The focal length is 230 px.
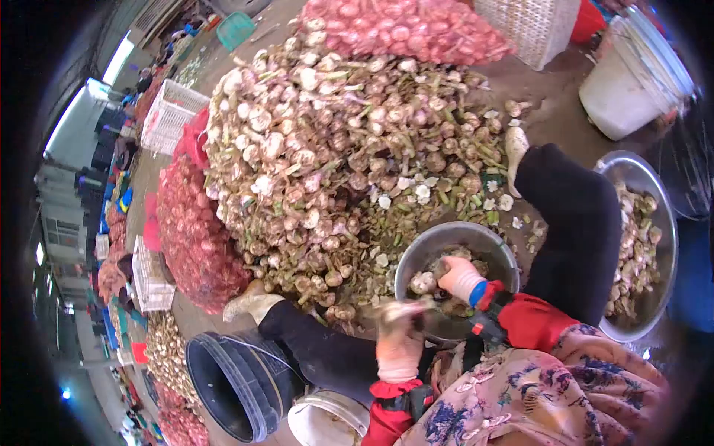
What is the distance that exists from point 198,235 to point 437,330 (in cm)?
85.1

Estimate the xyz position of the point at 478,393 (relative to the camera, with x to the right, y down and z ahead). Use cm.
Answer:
(13.8, 22.6, 23.5)

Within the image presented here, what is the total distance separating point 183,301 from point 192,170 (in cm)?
107.2

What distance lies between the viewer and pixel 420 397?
0.293m

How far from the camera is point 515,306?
307mm

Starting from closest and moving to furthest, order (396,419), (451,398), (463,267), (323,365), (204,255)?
(451,398) → (396,419) → (463,267) → (323,365) → (204,255)

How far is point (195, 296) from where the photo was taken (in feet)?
2.239

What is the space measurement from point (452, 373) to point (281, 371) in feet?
1.544

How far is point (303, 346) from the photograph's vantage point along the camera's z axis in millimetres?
544

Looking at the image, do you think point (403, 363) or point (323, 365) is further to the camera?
point (323, 365)

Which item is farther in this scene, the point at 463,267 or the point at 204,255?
the point at 204,255

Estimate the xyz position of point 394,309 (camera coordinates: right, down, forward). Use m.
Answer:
(0.027, 0.131, 0.360)

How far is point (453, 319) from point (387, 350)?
0.376 meters

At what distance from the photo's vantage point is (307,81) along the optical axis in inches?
18.46

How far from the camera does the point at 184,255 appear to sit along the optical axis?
0.613m

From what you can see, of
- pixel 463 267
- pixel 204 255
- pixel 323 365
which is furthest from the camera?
pixel 204 255

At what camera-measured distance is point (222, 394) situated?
54.2 cm

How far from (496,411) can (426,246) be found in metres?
0.463

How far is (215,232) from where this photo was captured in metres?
0.661

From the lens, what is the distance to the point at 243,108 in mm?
439

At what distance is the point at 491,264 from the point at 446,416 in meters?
0.483

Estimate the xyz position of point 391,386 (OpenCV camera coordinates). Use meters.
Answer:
(0.022, 0.259, 0.317)
